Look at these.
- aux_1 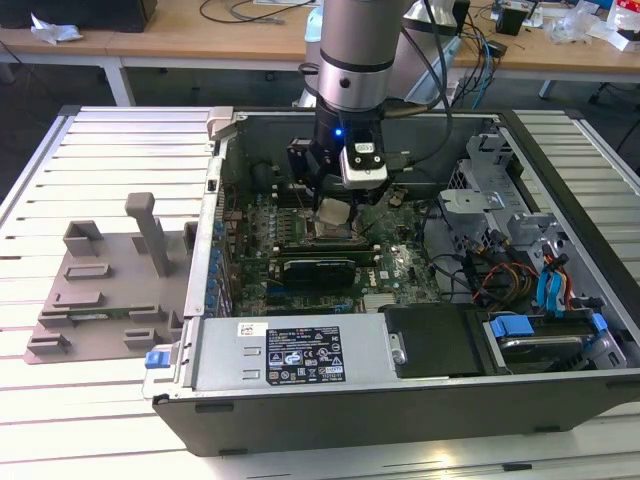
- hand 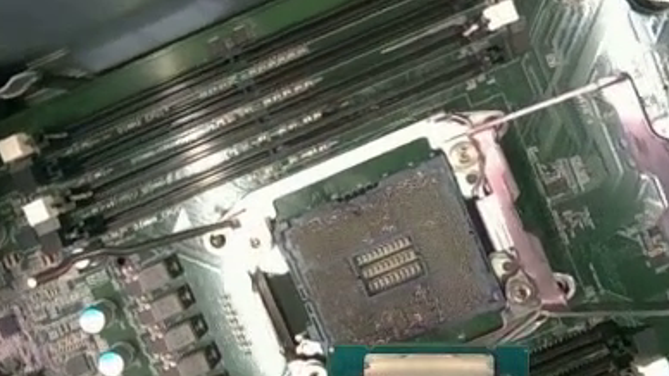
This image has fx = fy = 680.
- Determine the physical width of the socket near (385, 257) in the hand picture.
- 57mm
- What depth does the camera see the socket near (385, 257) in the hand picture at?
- 216mm
